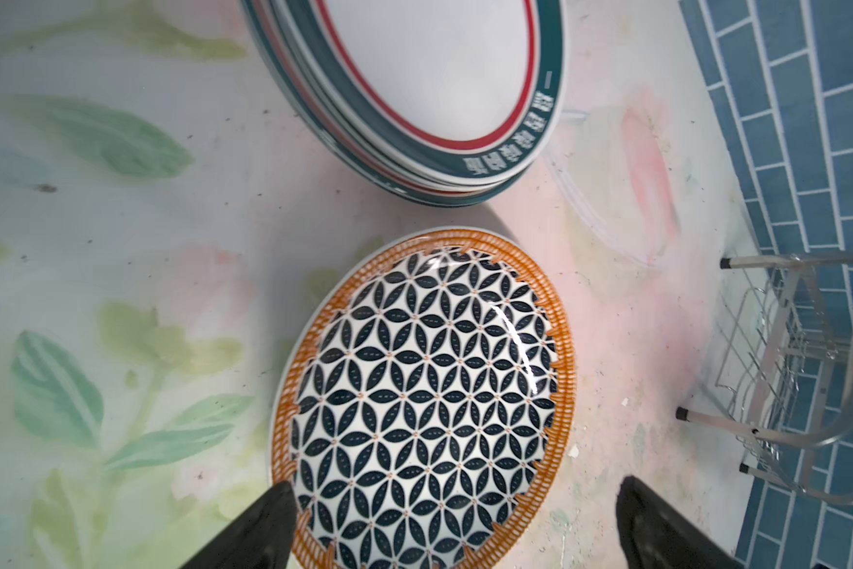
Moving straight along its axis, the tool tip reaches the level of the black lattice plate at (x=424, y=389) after 10.2cm.
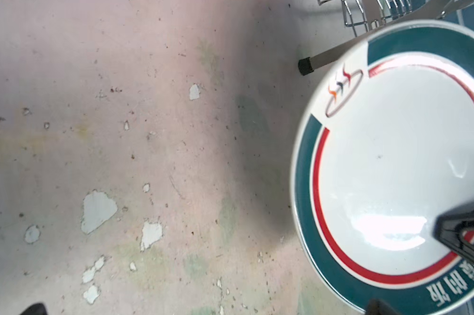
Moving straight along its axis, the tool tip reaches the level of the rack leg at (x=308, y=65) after 24.7cm.
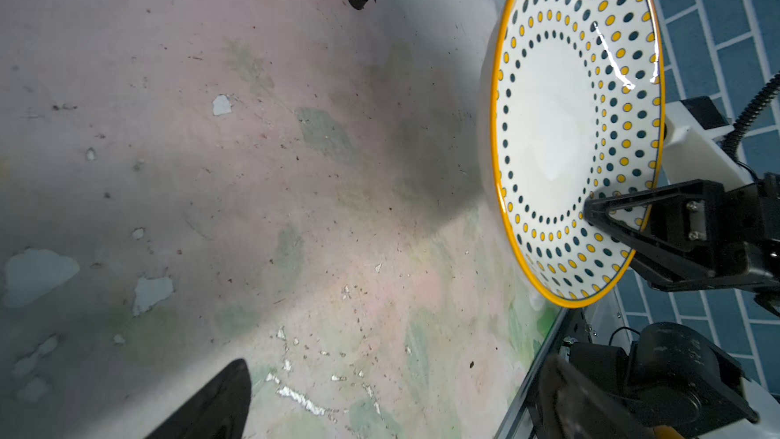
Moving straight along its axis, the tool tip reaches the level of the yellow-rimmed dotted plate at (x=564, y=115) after 15.7cm.
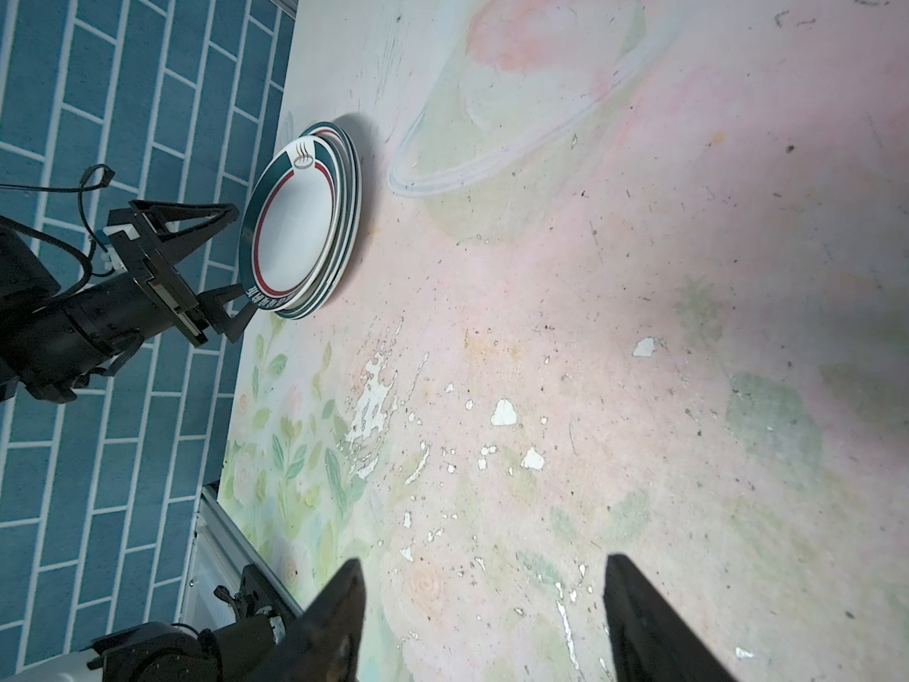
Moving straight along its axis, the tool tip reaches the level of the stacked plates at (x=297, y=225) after 39.5cm.
